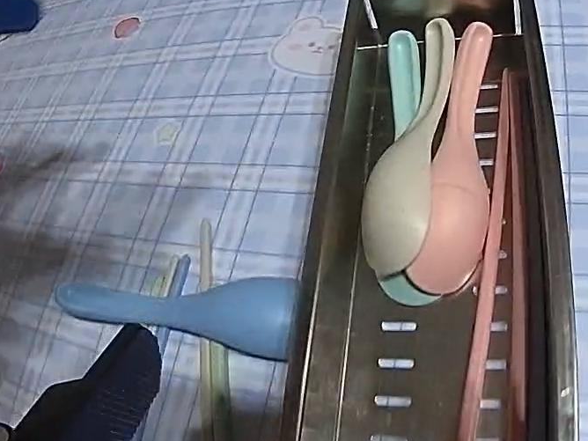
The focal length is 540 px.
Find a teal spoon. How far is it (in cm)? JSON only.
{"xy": [404, 66], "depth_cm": 28.4}
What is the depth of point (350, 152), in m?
0.241
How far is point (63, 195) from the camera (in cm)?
31.2
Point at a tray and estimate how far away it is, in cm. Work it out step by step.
Location: (375, 384)
Endpoints: (300, 285), (571, 299)
Size in pixels = sqrt((571 - 300)^2 + (299 - 285)^2) = 271 px
Real size ≈ 9.6 cm
Distance = focal length * real size / size in pixels = 540 * 9.6 / 271 = 19.1 cm
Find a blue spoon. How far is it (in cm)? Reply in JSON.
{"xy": [247, 316], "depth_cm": 21.6}
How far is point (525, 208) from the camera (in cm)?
22.9
